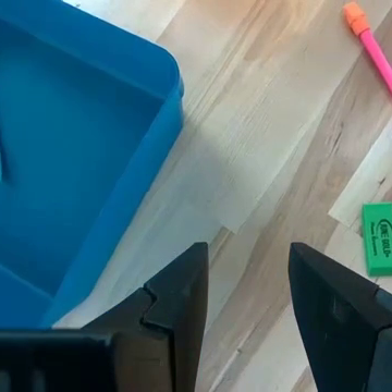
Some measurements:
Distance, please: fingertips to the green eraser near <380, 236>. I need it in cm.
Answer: 15.8 cm
